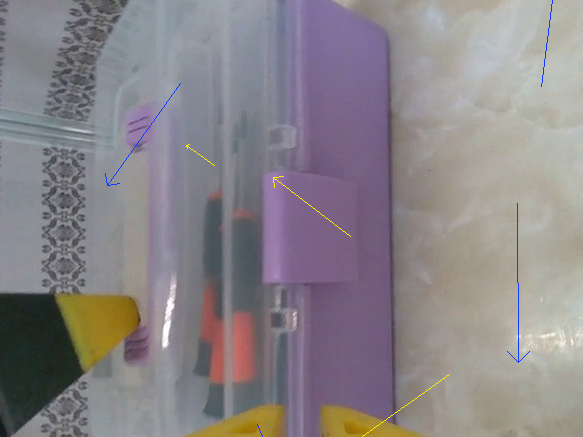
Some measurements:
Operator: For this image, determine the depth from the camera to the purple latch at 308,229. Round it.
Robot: approximately 19cm
